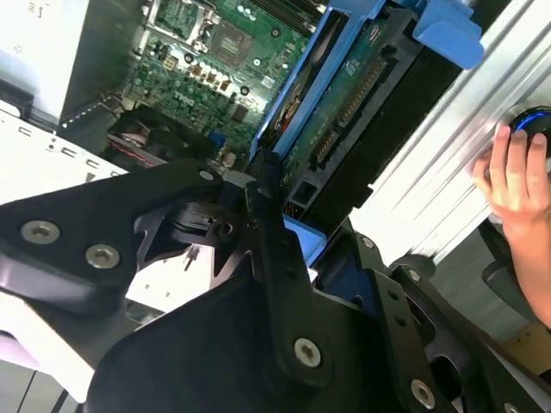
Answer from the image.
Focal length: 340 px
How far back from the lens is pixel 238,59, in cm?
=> Pixel 238,59 sits 39.6 cm from the camera.
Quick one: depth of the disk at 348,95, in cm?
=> The disk at 348,95 is at a depth of 10.9 cm.
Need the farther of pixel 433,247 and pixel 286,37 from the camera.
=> Looking at pixel 433,247 and pixel 286,37, the one further back is pixel 433,247.
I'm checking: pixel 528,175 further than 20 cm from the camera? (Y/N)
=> Y
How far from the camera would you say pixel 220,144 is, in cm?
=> The depth of pixel 220,144 is 44.4 cm.
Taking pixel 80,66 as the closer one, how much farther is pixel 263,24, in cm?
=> How much farther pixel 263,24 is than pixel 80,66 from the camera: 9.2 cm.
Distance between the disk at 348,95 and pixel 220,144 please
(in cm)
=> The real-world distance between the disk at 348,95 and pixel 220,144 is approximately 35.0 cm.
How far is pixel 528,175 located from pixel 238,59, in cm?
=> The vector from pixel 528,175 to pixel 238,59 has a length of 36.9 cm.
